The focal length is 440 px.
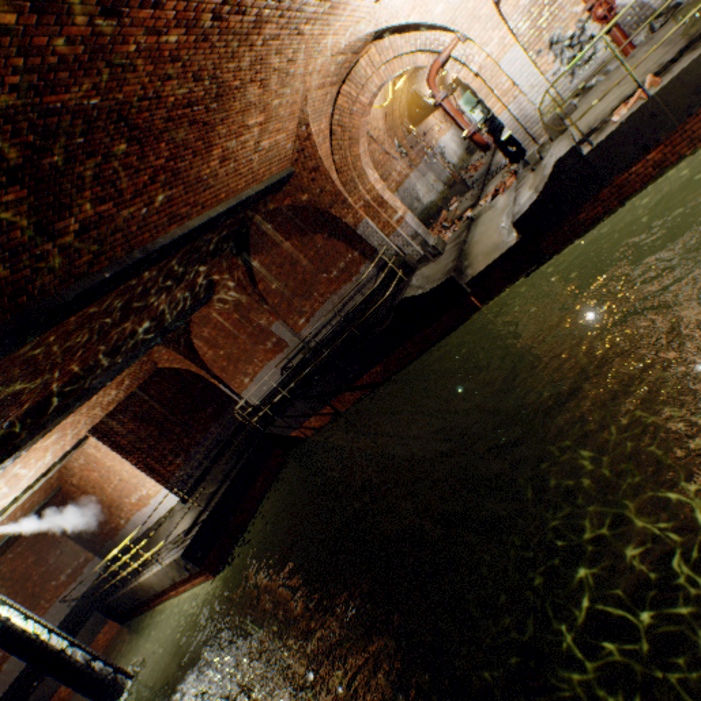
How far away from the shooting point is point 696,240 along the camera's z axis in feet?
27.5

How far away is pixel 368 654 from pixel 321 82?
13753mm

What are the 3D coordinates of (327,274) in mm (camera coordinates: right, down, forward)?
(-733, -2362, 13945)

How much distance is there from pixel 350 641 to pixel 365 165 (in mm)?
13013

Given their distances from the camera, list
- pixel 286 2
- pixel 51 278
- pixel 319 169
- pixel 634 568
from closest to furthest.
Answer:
pixel 51 278 → pixel 286 2 → pixel 634 568 → pixel 319 169

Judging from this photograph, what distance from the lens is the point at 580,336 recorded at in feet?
33.8

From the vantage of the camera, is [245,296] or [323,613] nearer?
[323,613]

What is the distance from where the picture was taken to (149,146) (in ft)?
18.6

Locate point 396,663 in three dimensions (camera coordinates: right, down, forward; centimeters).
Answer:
(112, 764, 1012)

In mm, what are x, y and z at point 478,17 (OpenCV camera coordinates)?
(2581, -6690, 9237)

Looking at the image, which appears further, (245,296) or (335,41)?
(245,296)

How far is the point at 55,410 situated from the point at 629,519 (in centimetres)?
1199

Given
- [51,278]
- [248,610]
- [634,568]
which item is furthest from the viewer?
[248,610]

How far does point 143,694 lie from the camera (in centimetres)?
1132

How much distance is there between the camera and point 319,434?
46.4 ft

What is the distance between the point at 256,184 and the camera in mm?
9769

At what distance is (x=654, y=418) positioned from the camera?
9.02 m

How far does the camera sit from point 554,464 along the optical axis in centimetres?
1035

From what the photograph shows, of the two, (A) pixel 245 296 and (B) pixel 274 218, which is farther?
(A) pixel 245 296

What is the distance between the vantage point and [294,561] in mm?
13643

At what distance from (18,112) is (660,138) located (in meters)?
9.15

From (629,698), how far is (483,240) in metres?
9.19

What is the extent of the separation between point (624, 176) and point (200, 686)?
2115 centimetres
